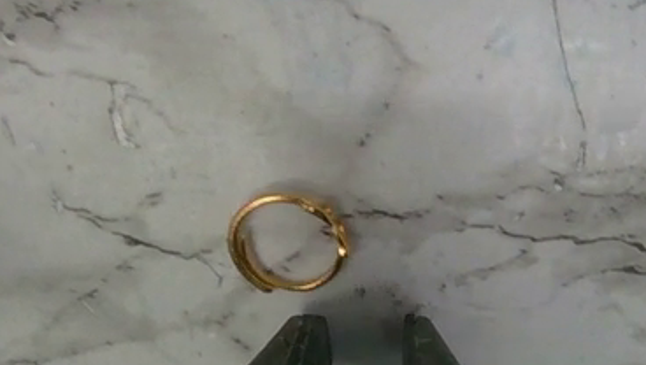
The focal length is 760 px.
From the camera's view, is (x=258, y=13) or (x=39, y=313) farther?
(x=39, y=313)

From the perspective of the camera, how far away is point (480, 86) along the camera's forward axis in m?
0.129

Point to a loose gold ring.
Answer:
(288,239)

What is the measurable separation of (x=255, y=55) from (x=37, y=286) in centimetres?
6.5

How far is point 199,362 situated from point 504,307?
0.063m

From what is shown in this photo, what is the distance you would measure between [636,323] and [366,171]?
0.062 metres

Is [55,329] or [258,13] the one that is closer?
[258,13]

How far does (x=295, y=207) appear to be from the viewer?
0.464 ft

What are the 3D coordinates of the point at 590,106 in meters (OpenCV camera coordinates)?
(0.046, -0.013, 0.128)

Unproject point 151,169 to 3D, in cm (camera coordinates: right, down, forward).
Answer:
(-3.1, -0.2, 14.1)

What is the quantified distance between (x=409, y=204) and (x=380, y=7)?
0.116 ft

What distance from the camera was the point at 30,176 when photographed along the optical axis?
14.4cm

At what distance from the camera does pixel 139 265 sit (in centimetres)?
14.9

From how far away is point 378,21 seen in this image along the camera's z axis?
127mm

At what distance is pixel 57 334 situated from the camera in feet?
0.516

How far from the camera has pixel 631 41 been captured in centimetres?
12.4

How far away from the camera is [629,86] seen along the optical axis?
0.127m
